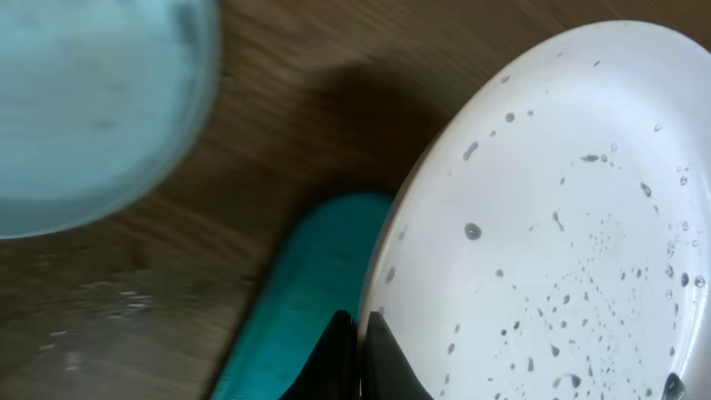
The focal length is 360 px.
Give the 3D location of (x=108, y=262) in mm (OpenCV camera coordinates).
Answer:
(-134, 33, 192)

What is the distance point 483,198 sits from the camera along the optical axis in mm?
114

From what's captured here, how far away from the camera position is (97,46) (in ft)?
0.570

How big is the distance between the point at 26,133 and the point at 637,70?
26.1cm

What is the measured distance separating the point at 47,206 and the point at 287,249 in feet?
0.400

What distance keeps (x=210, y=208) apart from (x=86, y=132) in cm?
7.0

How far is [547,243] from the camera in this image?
0.126m

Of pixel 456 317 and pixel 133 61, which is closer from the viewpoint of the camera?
pixel 456 317

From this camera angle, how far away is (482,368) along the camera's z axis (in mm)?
119

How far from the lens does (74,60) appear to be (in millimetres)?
174

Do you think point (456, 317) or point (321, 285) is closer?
point (456, 317)

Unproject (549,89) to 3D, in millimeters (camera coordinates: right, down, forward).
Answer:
(63, -37, 117)

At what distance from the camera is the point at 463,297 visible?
11.4 centimetres

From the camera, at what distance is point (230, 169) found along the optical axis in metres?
0.204

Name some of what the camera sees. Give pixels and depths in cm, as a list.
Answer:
- mint plate (90,111): 17.9 cm

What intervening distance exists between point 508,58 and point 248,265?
218mm

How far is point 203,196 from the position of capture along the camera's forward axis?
0.202 m
